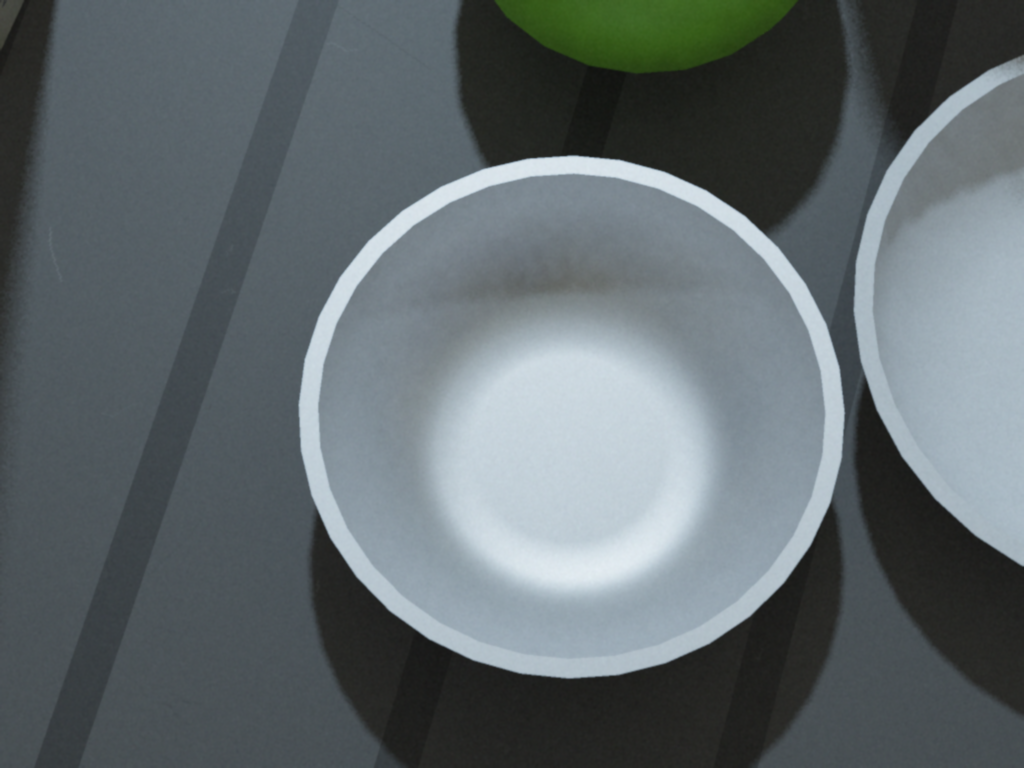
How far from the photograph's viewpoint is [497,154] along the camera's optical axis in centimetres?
46.2

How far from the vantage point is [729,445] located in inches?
17.28

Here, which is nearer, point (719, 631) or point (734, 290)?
point (719, 631)

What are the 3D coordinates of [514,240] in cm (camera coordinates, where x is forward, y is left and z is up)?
(44.2, 0.0, 2.4)

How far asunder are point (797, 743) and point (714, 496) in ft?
0.141

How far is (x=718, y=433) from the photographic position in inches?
17.34

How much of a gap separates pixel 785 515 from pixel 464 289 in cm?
6.7

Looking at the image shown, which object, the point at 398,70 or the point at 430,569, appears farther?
the point at 398,70

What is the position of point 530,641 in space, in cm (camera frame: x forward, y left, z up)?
(41.9, -0.3, -4.1)

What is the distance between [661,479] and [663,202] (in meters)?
0.046

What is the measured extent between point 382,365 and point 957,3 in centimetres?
12.5

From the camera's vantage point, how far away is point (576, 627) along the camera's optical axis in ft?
1.394

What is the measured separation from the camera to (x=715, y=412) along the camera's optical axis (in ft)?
1.448

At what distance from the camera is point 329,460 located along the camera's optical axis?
42.0 centimetres

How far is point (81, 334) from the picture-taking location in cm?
45.1

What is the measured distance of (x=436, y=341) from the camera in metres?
0.443

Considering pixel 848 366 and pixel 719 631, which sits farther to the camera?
pixel 848 366

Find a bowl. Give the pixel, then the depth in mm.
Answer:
[571, 417], 443 mm
